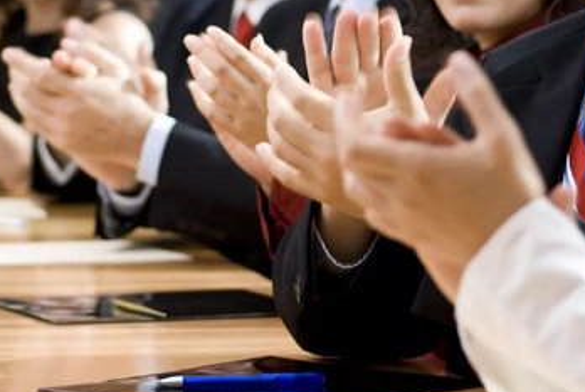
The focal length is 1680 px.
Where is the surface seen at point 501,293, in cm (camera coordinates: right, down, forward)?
(13, 6, 104)

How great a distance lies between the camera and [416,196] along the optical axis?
3.44 ft

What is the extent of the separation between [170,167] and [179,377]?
3.69 ft

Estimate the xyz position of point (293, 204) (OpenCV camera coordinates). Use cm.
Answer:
(0, 1, 254)

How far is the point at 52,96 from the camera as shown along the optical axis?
2.87 meters

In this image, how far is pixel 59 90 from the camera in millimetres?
2817

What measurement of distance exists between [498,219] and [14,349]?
3.46 ft

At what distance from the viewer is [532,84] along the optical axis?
6.64 feet

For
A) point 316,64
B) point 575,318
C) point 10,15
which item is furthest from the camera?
point 10,15

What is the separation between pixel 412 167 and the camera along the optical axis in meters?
1.03

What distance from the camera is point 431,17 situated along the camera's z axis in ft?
9.38

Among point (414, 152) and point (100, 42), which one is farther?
point (100, 42)

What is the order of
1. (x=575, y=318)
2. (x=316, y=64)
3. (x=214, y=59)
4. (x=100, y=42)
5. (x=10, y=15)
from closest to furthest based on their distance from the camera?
(x=575, y=318) → (x=316, y=64) → (x=214, y=59) → (x=100, y=42) → (x=10, y=15)

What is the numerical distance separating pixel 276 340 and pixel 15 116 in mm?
2791

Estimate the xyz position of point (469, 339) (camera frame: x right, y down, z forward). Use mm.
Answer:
(123, 99, 1162)

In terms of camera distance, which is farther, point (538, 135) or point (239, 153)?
point (239, 153)

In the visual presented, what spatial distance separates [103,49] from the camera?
3001mm

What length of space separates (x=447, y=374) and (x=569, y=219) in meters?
0.87

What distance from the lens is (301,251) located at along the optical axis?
199 cm

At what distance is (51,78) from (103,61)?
138 millimetres

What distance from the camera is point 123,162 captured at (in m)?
2.93

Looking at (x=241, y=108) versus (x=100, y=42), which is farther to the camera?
(x=100, y=42)

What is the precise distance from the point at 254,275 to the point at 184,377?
40.9 inches
